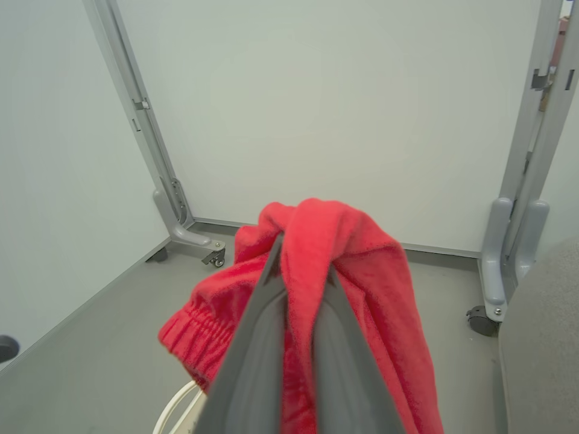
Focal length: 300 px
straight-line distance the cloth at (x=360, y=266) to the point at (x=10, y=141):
788 mm.
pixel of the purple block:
Not visible.
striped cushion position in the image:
Not in this picture.
